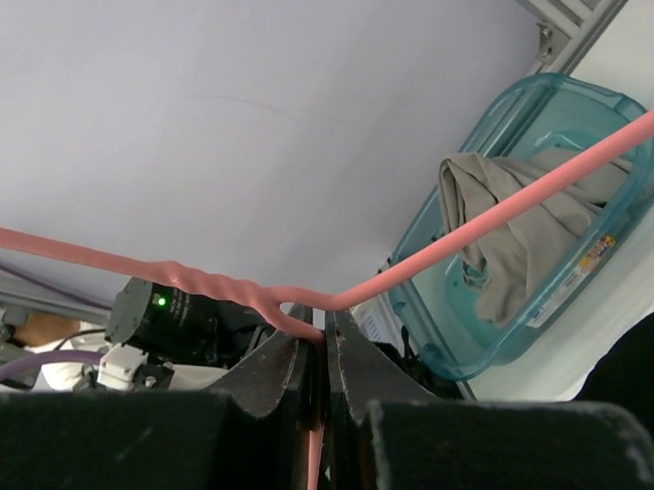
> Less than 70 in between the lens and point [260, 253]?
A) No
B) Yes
B
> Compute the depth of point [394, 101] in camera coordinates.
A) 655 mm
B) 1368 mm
A
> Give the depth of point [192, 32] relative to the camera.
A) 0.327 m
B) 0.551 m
B
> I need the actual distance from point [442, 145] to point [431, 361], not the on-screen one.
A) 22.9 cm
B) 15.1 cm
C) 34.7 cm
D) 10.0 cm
C
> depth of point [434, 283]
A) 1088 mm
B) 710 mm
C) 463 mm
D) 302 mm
B
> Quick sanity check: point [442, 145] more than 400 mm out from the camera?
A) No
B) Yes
B
